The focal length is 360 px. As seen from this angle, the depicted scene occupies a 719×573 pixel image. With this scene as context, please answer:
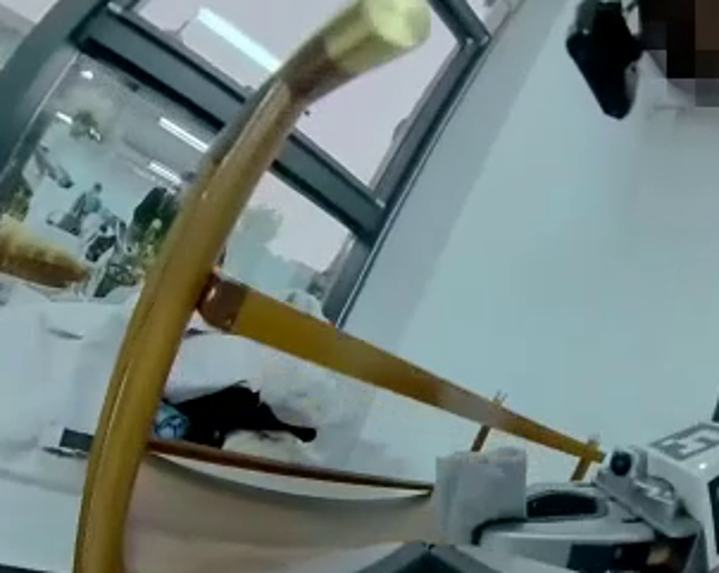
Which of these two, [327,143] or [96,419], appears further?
[327,143]

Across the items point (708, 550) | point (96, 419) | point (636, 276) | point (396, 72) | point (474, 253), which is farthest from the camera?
point (636, 276)

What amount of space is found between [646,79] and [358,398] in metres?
2.194

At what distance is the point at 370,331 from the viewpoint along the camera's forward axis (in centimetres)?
87.3

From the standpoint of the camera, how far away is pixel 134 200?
0.820 m

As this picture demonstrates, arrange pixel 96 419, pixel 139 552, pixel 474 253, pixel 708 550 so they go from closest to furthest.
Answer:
pixel 708 550, pixel 139 552, pixel 96 419, pixel 474 253

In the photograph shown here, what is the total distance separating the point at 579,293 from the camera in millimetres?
1199

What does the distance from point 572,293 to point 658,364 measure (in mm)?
463

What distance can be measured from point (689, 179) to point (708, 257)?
468 mm

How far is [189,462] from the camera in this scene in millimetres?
418

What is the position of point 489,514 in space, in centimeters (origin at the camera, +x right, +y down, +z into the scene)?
(6.9, 12.3, 16.0)

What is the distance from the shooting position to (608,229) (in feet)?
4.286

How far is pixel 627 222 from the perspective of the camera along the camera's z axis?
1435 mm

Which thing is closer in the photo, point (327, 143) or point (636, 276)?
point (327, 143)

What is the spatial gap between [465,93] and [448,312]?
2.418 feet

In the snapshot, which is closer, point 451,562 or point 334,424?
point 451,562

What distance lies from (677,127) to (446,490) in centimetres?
232.0

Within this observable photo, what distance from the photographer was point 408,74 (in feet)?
3.627

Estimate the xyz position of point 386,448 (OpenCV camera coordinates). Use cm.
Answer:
(5.8, 38.0, 78.7)

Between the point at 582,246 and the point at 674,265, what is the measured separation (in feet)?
1.681

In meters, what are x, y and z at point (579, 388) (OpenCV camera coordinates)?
(0.886, 0.385, 1.238)

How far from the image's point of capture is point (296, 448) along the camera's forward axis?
68.1 centimetres

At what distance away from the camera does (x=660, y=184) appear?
1.416 meters
